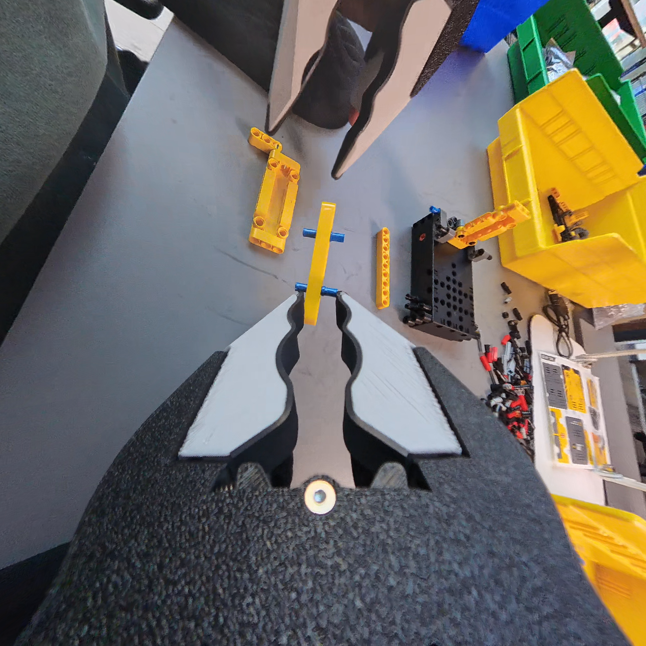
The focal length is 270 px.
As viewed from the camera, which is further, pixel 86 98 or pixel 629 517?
pixel 629 517

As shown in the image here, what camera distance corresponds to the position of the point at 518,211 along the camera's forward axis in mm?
200

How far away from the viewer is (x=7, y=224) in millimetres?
92

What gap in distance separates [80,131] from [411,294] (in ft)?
0.78

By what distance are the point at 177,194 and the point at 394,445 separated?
172mm

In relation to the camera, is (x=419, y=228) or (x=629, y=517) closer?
(x=629, y=517)

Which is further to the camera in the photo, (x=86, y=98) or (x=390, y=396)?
(x=86, y=98)

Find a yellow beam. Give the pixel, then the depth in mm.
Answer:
(320, 262), 149 mm

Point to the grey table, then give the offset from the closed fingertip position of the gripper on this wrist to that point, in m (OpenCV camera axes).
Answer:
(157, 244), offset (-0.090, -0.028, -0.006)

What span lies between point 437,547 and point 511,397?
0.29 meters

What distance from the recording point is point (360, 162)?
24.4cm

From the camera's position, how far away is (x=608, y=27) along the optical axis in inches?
139.07

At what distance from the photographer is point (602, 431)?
1.295 feet

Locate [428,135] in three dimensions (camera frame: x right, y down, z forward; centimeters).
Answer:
(12.2, -21.7, 31.3)

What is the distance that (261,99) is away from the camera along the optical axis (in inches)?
7.95

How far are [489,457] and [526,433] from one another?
0.30 m

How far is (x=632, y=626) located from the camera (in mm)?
272

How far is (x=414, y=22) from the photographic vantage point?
0.15 m

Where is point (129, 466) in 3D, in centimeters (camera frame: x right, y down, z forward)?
(-4.3, 3.2, 6.0)
